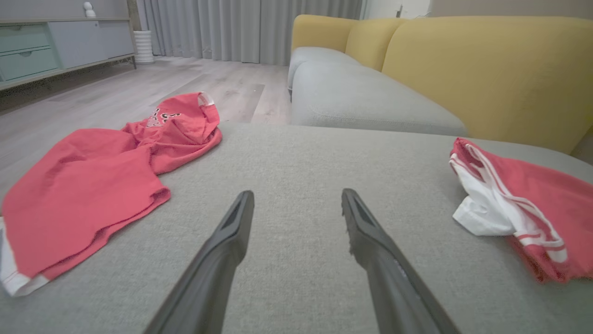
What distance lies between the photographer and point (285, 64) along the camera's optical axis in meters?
3.650

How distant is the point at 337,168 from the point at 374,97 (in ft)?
1.960

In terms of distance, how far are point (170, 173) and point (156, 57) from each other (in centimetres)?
416.3

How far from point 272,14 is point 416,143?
374.2 centimetres

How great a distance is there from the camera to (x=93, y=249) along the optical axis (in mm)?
204

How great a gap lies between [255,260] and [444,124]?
0.790 metres

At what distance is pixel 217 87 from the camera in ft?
7.080

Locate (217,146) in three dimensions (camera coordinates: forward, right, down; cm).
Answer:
(37.7, -13.1, -5.1)

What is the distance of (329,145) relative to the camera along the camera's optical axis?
400mm

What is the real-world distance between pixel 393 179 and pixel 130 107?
185.5cm

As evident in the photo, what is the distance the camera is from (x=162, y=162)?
11.87 inches

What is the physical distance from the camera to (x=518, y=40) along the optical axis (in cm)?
63.8

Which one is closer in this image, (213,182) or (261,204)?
(261,204)

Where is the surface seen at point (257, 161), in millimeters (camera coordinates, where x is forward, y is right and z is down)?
(340, -58, -24)

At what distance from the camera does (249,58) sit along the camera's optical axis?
3612 millimetres

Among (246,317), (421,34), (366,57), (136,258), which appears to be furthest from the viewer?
(366,57)

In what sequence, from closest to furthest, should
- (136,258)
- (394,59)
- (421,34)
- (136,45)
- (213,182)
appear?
(136,258), (213,182), (421,34), (394,59), (136,45)

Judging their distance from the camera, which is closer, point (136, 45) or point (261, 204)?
point (261, 204)

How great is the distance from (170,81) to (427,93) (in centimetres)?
227.3

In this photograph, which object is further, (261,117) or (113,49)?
(113,49)

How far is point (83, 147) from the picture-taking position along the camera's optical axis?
0.314 m

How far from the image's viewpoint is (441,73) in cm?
97.1

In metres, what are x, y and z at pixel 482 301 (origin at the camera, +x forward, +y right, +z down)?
(0.195, 0.168, 0.112)
